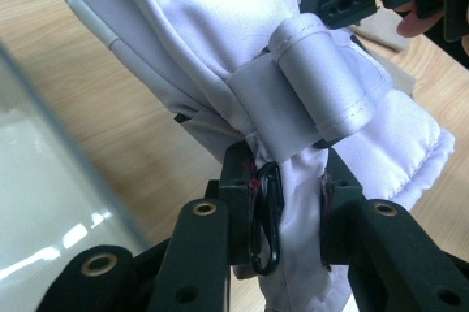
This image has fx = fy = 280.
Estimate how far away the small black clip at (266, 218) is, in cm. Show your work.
Real size ≈ 3.3 cm
Endpoints: (264, 275), (269, 163)
Size in pixels = √((269 - 264)² + (275 - 163)²) = 112 px
Depth = focal length × real size / size in pixels = 280 × 3.3 / 112 = 8.2 cm
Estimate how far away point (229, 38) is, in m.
0.087
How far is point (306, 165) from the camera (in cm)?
8.7
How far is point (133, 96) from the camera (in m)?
0.279
